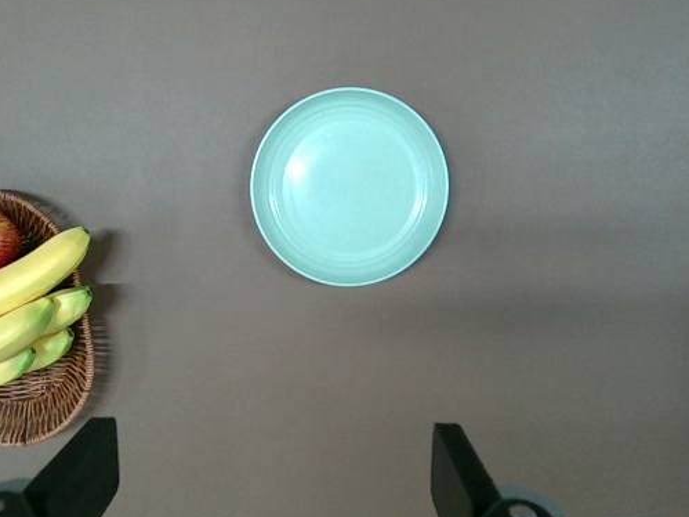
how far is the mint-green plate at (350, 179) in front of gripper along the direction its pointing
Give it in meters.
0.401 m
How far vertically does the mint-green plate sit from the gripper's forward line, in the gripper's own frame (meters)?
0.102 m up
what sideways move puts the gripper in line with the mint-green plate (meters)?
0.051 m right
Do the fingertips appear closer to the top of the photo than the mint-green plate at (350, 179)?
no
